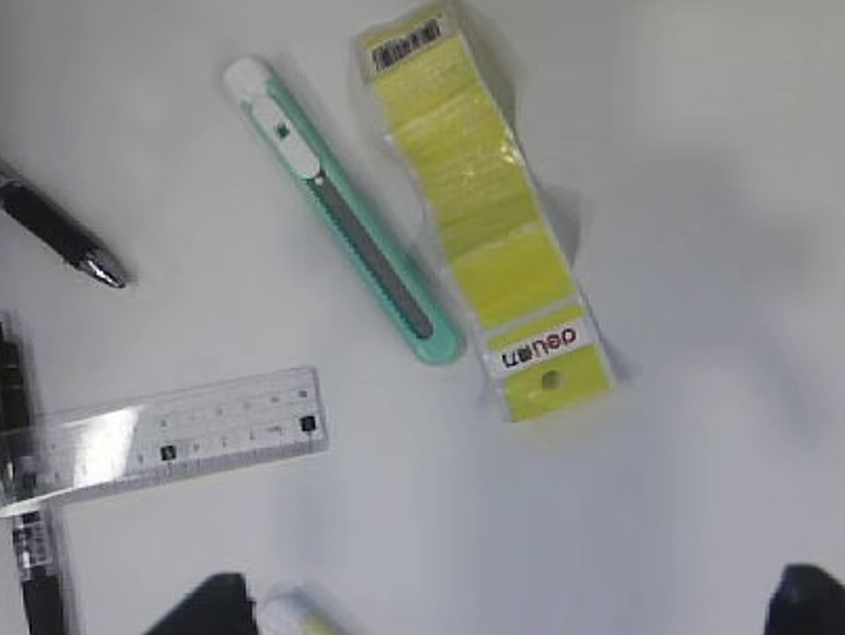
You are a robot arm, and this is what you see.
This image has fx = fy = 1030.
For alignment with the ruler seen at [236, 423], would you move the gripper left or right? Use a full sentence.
The side of the gripper that the ruler seen at [236, 423] is on is the left.
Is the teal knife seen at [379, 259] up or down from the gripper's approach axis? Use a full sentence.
In the gripper frame, pointing straight at the teal knife seen at [379, 259] requires the gripper to move down.
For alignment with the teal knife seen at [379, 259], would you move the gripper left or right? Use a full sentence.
The side of the gripper that the teal knife seen at [379, 259] is on is the left.
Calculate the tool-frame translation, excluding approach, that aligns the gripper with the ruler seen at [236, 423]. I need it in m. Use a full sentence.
To line the gripper up with the ruler seen at [236, 423] in its own frame, it should move 0.089 meters to the left and 0.088 meters down.
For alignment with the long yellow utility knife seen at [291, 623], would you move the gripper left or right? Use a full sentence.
The side of the gripper that the long yellow utility knife seen at [291, 623] is on is the left.
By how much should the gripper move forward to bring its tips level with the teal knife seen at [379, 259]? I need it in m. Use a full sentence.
In the gripper's forward direction, the gap from the tips to the teal knife seen at [379, 259] measures 0.235 meters.
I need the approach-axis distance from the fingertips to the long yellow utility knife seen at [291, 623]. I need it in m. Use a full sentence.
The along-axis distance from the fingertips to the long yellow utility knife seen at [291, 623] works out to 0.178 meters.
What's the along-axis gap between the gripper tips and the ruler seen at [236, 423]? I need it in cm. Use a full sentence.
Measured along the approach axis, the fingertips are short of the ruler seen at [236, 423] by 22.4 centimeters.
